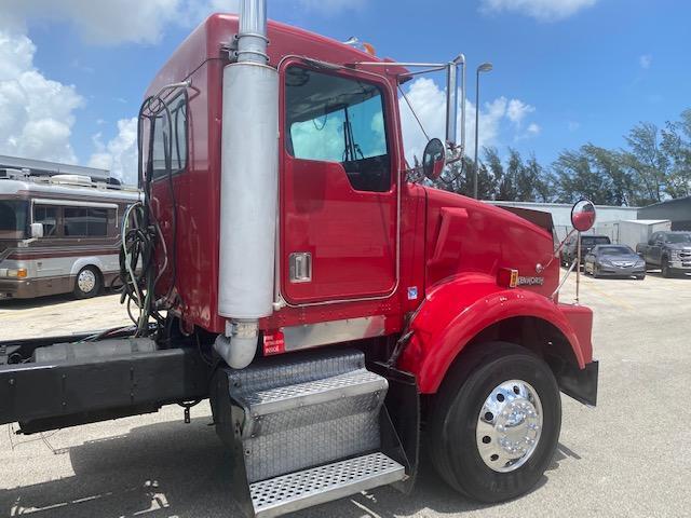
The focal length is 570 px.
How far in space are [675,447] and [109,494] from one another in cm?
416

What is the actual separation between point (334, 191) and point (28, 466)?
10.00 feet

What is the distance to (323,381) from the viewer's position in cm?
315

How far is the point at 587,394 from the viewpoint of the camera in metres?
4.18

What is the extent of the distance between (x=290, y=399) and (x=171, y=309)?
110 cm

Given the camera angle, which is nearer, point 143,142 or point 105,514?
point 105,514

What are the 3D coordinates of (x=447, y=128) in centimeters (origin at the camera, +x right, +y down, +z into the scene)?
(54, -69, 301)

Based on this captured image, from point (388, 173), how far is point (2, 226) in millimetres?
11747

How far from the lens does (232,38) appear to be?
281cm

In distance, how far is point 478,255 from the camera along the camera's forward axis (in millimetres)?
3904

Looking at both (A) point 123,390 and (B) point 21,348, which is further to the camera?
(B) point 21,348

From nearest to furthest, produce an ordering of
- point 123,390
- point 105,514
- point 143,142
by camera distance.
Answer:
1. point 123,390
2. point 105,514
3. point 143,142

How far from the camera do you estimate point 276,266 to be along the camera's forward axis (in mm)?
2943

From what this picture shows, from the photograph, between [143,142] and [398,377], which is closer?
[398,377]

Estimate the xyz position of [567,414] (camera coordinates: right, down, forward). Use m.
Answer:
(2.05, 1.44, 5.27)

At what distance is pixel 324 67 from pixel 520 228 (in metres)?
1.95

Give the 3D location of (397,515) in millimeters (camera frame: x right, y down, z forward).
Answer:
(314, 1535, 3406)

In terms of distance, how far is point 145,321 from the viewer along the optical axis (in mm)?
3637

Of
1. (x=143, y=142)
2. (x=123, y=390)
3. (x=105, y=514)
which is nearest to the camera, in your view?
(x=123, y=390)

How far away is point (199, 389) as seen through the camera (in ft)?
10.4

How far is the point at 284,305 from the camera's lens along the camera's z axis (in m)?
3.00

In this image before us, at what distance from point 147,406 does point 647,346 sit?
7.34 metres

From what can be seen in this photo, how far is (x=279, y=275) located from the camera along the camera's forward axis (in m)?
2.96
